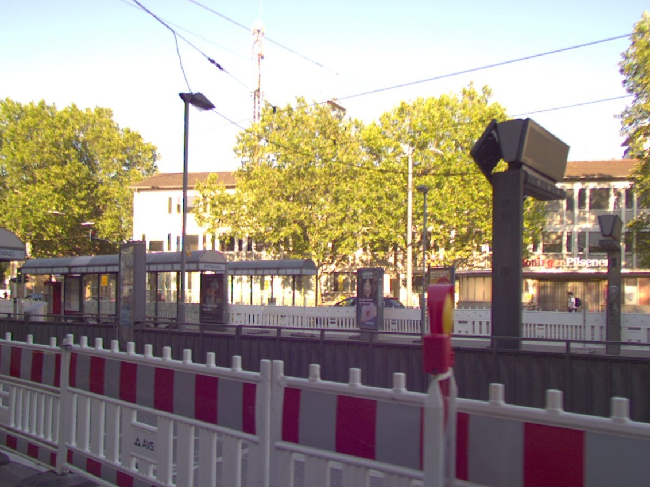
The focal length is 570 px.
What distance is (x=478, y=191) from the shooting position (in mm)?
45409

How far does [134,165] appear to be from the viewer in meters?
69.7

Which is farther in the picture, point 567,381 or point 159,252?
point 159,252

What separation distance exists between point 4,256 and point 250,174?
120 feet

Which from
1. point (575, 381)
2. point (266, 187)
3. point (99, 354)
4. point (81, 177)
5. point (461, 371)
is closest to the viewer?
point (575, 381)

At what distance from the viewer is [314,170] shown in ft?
138

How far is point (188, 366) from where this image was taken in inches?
334

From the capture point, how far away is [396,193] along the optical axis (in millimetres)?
41146

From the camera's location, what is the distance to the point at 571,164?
5878 centimetres

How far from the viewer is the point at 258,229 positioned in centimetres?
4750

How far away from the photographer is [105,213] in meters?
69.8

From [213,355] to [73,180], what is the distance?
2297 inches

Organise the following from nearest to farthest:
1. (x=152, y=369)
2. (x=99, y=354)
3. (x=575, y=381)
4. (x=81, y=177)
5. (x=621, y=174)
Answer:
(x=575, y=381) → (x=152, y=369) → (x=99, y=354) → (x=621, y=174) → (x=81, y=177)

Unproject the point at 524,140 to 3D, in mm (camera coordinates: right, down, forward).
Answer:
(2126, -1071, 6498)

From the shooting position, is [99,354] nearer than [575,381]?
No

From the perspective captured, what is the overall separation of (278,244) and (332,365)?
4076 centimetres

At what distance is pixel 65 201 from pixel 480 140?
6235 cm

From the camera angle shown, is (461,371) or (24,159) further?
(24,159)

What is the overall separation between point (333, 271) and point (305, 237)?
8809 millimetres

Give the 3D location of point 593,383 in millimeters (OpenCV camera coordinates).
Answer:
(2537, 1303, 5650)

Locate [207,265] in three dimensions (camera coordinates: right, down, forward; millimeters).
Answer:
(-4373, 786, 20734)

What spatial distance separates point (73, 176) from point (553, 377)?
6186 cm

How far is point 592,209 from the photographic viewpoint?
52705 mm
